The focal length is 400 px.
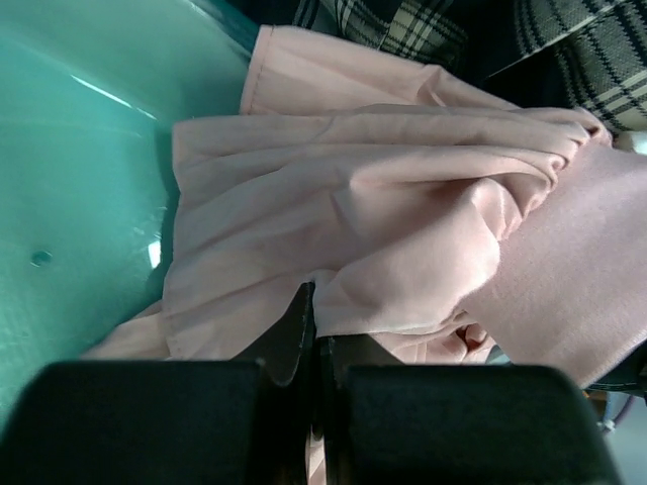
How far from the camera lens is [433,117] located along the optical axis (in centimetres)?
14.0

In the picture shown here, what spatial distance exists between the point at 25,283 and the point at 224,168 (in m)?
0.12

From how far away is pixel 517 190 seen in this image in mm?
129

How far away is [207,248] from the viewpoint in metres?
0.17

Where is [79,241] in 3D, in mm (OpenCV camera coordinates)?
(-128, -2, 203)

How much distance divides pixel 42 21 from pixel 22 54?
0.02 meters

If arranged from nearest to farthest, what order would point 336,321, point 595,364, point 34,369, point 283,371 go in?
1. point 283,371
2. point 336,321
3. point 595,364
4. point 34,369

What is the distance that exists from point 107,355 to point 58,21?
0.538ft

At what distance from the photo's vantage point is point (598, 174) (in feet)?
0.43

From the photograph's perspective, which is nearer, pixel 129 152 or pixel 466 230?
pixel 466 230

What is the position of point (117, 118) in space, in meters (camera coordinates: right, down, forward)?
(-0.113, -0.070, 0.214)

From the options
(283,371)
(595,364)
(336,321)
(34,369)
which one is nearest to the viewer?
(283,371)

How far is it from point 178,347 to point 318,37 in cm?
15.2

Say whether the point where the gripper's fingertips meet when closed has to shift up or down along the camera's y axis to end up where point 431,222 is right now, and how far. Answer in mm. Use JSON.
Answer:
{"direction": "up", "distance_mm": 27}

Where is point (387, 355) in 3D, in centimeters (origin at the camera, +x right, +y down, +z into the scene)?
(1.3, 2.3, 8.4)

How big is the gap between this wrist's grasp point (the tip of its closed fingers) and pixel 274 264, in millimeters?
22

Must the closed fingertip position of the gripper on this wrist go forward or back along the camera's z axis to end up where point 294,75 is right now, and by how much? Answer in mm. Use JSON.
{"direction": "forward", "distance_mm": 22}

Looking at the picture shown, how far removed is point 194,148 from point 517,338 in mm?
158

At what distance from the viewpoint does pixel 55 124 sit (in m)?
0.20

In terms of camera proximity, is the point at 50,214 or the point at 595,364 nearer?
the point at 595,364

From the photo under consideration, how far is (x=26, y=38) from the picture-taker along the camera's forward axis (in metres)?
0.19

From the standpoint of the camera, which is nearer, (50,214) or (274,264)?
(274,264)

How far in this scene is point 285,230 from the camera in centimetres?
14.9

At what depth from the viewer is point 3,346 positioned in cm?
18.7

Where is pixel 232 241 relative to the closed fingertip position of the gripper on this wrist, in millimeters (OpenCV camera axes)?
(-37, -21, 14)

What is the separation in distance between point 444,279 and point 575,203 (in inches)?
2.42

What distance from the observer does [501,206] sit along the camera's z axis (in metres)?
0.12
